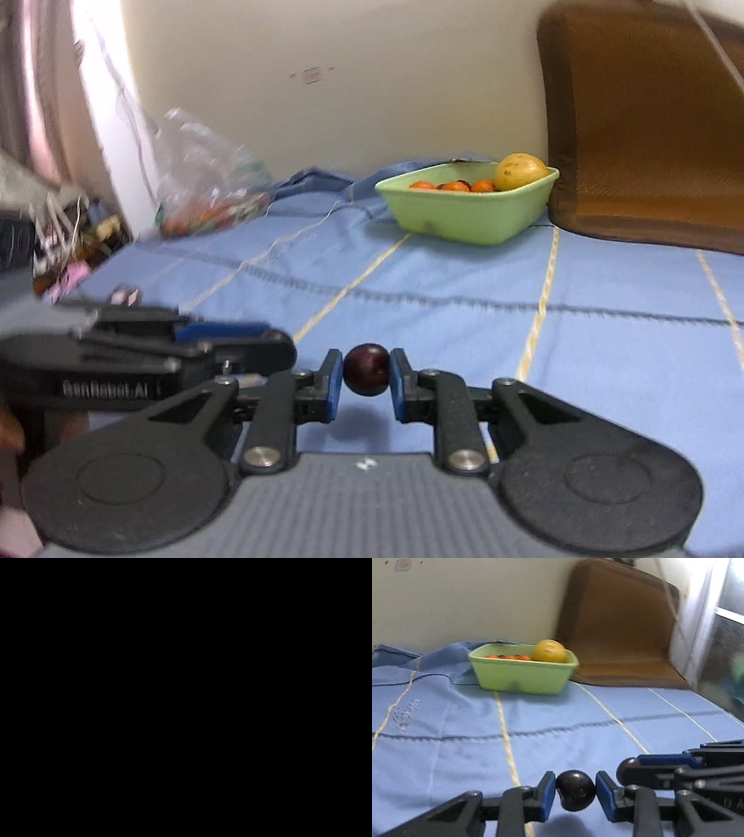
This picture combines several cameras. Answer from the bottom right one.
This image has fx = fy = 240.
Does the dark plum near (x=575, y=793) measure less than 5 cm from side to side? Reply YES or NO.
YES
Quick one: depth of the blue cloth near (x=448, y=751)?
About 20.3 cm
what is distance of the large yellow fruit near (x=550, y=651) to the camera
About 40.7 cm
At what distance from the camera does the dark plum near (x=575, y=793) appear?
About 13.6 cm
